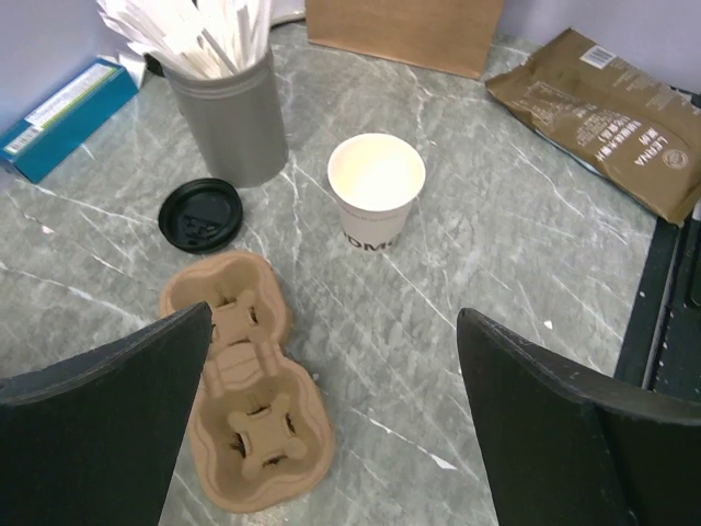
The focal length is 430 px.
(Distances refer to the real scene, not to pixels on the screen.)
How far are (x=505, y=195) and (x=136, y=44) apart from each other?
1.343 ft

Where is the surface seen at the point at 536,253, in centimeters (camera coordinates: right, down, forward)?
(21.0, -1.4, 47.9)

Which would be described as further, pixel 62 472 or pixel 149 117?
pixel 149 117

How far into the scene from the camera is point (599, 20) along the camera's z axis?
0.617 meters

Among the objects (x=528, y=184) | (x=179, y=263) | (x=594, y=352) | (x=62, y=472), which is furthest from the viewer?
(x=528, y=184)

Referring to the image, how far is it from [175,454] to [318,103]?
0.535 m

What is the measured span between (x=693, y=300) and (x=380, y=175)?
36.1 centimetres

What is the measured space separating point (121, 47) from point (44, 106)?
134 millimetres

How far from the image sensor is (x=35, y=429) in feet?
0.222

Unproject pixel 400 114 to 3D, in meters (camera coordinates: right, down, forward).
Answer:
(0.069, -0.203, 0.574)

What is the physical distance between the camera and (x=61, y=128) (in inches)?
20.44

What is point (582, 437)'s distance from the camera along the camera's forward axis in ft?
0.226

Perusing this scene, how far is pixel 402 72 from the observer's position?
24.05 inches

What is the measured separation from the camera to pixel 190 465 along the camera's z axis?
1.250ft

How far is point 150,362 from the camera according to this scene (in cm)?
10.6

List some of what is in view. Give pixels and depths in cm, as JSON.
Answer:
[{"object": "carrier", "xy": [246, 395], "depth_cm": 35.5}]

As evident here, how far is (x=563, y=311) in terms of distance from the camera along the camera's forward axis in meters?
0.448

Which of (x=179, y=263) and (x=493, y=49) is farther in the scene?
(x=493, y=49)
